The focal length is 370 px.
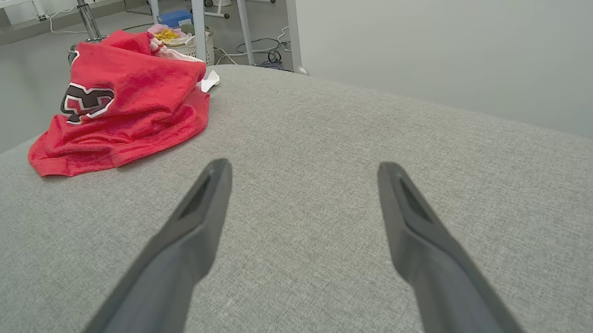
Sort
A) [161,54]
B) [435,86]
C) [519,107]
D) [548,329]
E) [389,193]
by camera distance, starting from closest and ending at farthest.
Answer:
[389,193]
[548,329]
[161,54]
[519,107]
[435,86]

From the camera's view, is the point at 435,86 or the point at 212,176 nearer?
the point at 212,176

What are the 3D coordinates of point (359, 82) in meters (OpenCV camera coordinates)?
(0.132, -0.178, 0.759)

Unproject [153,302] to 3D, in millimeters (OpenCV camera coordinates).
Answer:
(-26, 25, 68)

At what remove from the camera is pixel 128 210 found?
30.8 centimetres

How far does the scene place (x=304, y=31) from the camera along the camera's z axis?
31.10 inches

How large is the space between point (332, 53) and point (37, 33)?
271.4cm

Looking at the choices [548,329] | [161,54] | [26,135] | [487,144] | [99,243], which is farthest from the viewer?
[26,135]

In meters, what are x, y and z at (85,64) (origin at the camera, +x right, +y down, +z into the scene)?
(-0.213, -0.103, 0.355)

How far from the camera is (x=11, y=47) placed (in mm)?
2361

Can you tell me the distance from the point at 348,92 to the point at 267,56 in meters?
1.27

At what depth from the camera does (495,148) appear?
0.32m

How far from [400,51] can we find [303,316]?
566 mm

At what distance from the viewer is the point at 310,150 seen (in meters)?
0.34

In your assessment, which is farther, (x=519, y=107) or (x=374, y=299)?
(x=519, y=107)

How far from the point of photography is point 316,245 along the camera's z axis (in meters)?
0.25

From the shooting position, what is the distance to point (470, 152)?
0.32 m

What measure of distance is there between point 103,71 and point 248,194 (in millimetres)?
198

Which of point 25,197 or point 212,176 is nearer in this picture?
point 212,176

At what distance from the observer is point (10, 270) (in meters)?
0.28

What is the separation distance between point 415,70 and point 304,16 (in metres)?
0.27

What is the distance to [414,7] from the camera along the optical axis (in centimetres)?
59.8

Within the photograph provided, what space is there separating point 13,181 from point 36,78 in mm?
1789
